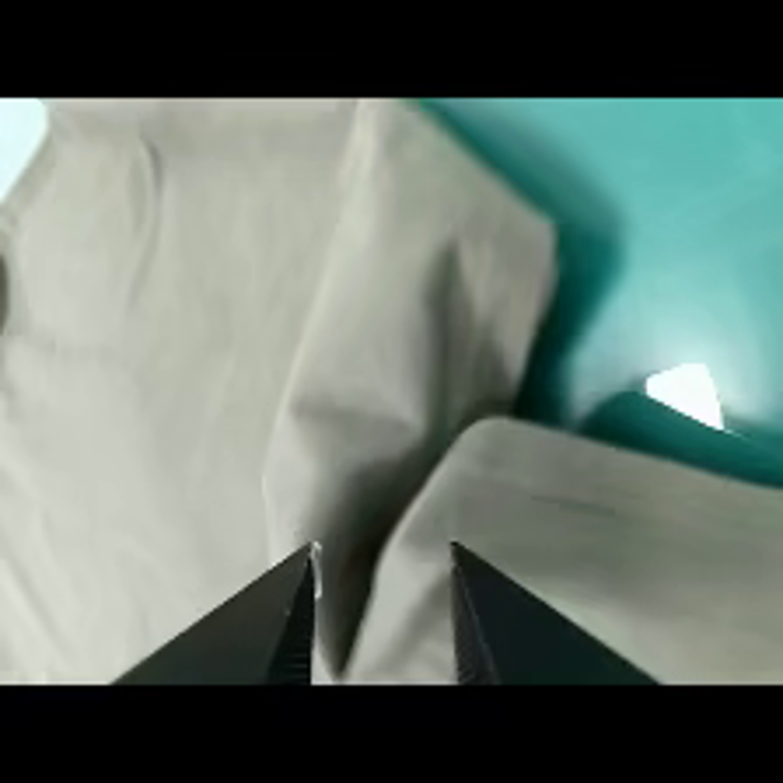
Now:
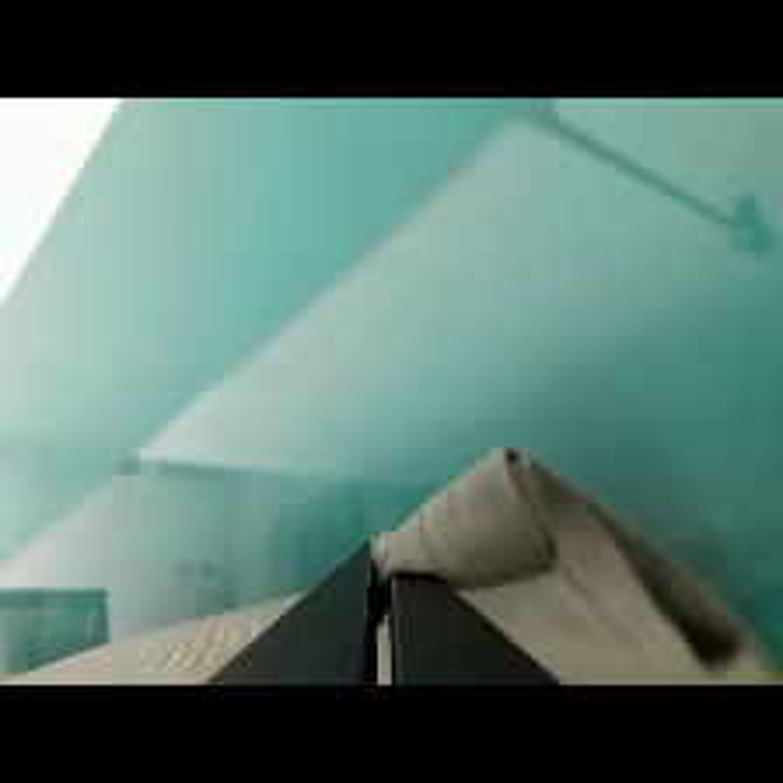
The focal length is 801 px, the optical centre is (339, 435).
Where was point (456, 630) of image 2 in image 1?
on the gripper
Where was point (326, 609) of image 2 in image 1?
on the gripper
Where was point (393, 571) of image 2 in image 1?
on the gripper
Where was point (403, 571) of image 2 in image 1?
on the gripper
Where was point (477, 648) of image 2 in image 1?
on the gripper
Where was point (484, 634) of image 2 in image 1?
on the gripper
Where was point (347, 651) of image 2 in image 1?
on the gripper
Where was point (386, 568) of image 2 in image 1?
on the gripper
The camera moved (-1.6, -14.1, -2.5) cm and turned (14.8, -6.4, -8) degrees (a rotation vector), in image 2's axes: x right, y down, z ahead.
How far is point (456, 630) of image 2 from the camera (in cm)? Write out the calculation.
In image 1: it moves with the camera, so can't triangulate
Estimated depth: about 12.1 cm
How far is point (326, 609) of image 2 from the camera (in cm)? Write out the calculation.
In image 1: it moves with the camera, so can't triangulate
Estimated depth: about 13.0 cm
